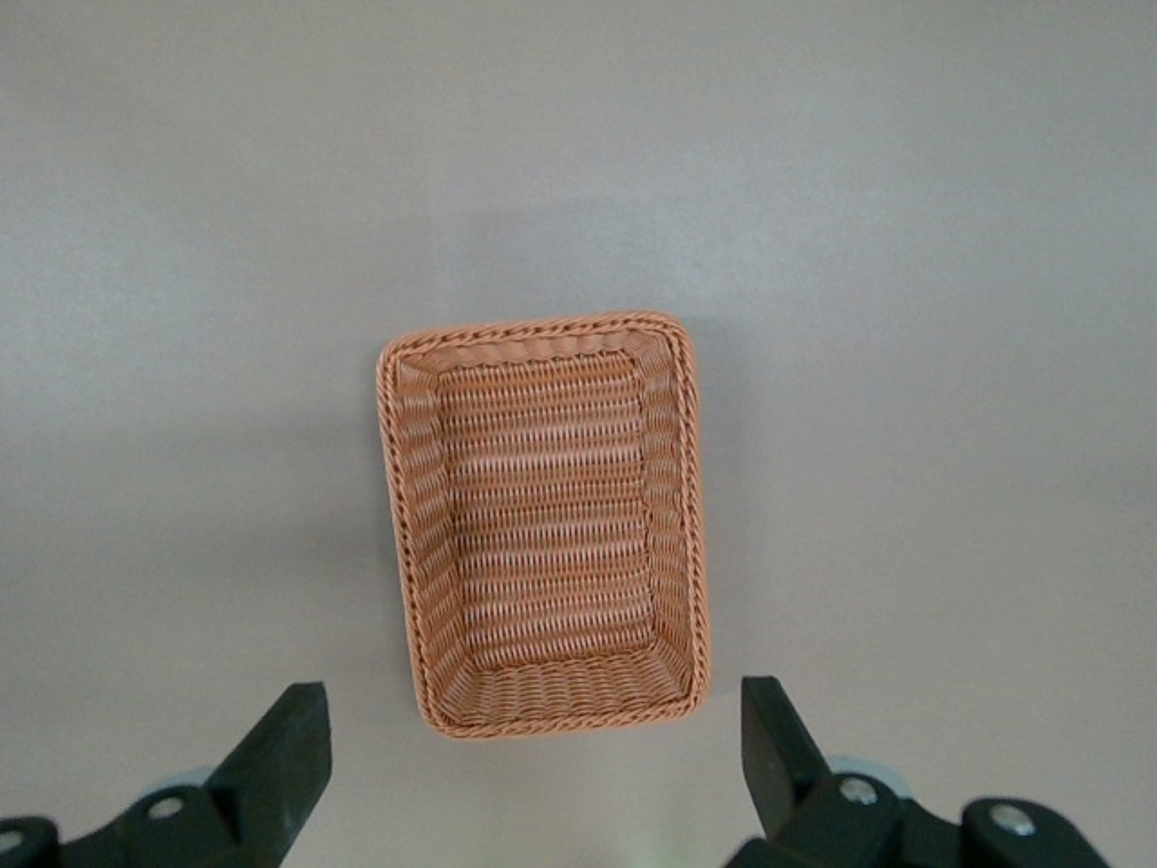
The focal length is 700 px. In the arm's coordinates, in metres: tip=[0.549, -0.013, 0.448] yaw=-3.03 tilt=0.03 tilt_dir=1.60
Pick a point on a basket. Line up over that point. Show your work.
Basket: pixel (539, 442)
Where the gripper would land: (566, 430)
Gap right in the picture ~ -0.022 m
Gap up in the picture ~ -0.010 m
Picture right, in the arm's axes = (cos(yaw), sin(yaw)) = (cos(-3.03), sin(-3.03)) = (-0.994, -0.111)
Picture up, in the arm's axes = (-sin(yaw), cos(yaw)) = (0.111, -0.994)
Move = gap right * picture right + gap up * picture up = -0.022 * (-0.994, -0.111) + (-0.010) * (0.111, -0.994) = (0.021, 0.012) m
Target = tip + move = (0.549, -0.013) + (0.021, 0.012) = (0.570, -0.001) m
Length of the move = sqrt(0.021**2 + 0.012**2) = 0.024 m
Lined up before moving (within 0.02 m)? 0.024 >= 0.02, so no
